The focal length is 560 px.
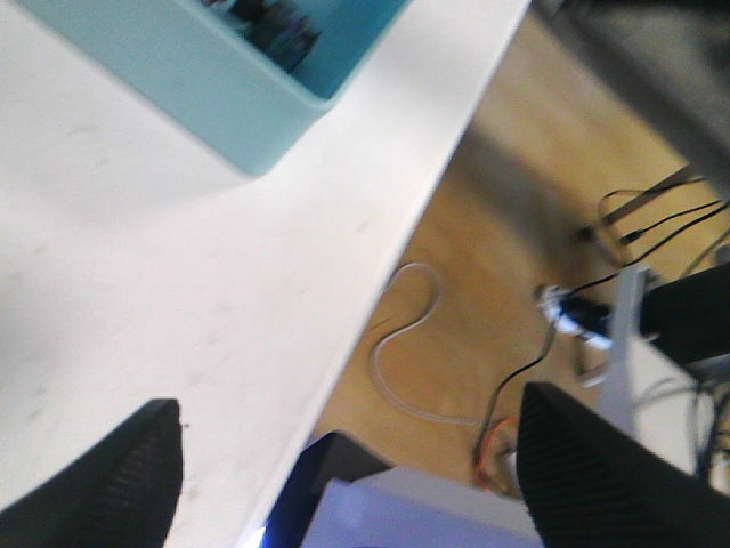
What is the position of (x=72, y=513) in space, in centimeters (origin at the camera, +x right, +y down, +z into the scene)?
(-3.3, 3.0, 6.4)

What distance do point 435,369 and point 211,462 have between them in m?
0.968

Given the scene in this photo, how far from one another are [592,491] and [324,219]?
315 millimetres

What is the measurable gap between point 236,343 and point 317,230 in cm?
9.8

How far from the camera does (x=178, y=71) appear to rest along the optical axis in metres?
0.319

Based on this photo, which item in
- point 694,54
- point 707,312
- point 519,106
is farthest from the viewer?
point 519,106

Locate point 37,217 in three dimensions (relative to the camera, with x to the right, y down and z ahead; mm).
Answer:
(-173, -16, 297)

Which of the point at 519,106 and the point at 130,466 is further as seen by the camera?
the point at 519,106

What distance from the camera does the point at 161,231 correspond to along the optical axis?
328mm

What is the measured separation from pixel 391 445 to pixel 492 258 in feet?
1.809

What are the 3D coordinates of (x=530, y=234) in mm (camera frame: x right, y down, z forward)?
(453, -38, 1533)

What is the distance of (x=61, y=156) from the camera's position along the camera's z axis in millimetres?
314

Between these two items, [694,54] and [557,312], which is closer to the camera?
[694,54]

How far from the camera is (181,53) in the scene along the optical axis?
30.6cm

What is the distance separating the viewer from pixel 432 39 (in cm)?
52.2

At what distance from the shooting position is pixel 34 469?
0.849 ft

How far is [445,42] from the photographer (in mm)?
531

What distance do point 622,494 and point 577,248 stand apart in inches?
64.54

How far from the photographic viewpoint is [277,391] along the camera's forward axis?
0.329 meters

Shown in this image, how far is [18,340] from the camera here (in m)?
0.274

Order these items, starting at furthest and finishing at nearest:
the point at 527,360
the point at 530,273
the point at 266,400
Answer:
the point at 530,273 > the point at 527,360 > the point at 266,400

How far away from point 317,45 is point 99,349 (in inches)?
10.94

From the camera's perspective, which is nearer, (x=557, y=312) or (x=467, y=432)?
(x=467, y=432)
